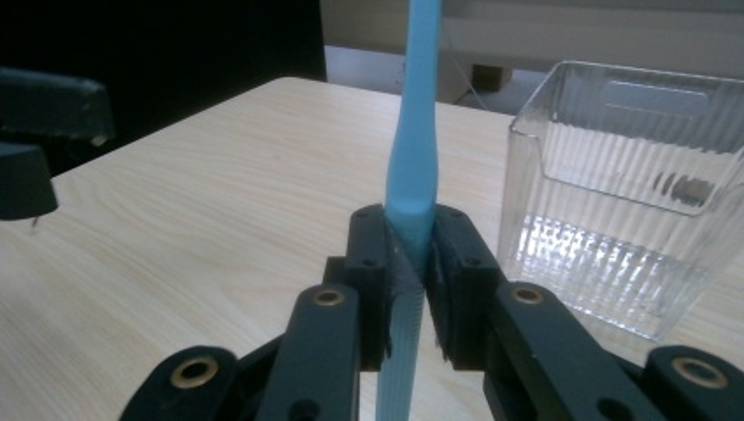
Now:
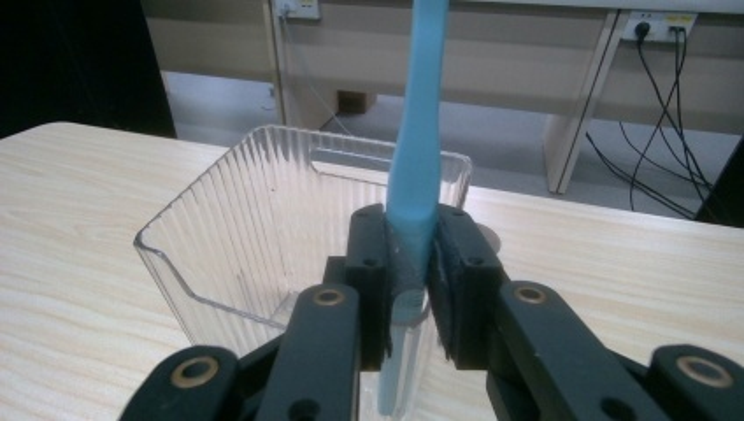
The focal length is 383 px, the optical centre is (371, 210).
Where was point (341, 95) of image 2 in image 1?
[476, 70]
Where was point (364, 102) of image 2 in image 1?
[499, 78]
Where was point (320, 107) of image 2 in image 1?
[461, 81]
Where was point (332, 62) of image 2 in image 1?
[479, 35]
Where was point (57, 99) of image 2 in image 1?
[243, 65]
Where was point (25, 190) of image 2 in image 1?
[289, 124]
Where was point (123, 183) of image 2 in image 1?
[359, 123]
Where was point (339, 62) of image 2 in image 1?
[487, 35]
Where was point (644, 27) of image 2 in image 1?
out of view
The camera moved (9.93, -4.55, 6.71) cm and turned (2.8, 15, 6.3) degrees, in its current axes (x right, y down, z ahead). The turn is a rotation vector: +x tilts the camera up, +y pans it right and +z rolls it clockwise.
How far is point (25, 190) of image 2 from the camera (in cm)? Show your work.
In image 1: (289, 124)
Lens distortion: small
Corrected for the turn = (289, 124) rotated by (-2.8, -15, -6.3) degrees = (168, 152)
Parallax in x = 168 - 25 = 143 px
Pixels from centre = 168 - 371 = -203 px
Depth = (focal length · move right - pixels from centre · move ahead) / parallax = (383 · 9.93 - (-203) · 6.71) / 143 = (3803.19 - (-1362.13)) / 143 = 5165.32 / 143 = 36.1 cm
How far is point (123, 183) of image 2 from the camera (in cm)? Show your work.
In image 1: (359, 123)
Lens distortion: small
Corrected for the turn = (359, 123) rotated by (-2.8, -15, -6.3) degrees = (247, 147)
Parallax in x = 247 - 123 = 124 px
Pixels from centre = 247 - 371 = -124 px
Depth = (focal length · move right - pixels from centre · move ahead) / parallax = (383 · 9.93 - (-124) · 6.71) / 124 = (3803.19 - (-832.04)) / 124 = 4635.23 / 124 = 37.4 cm
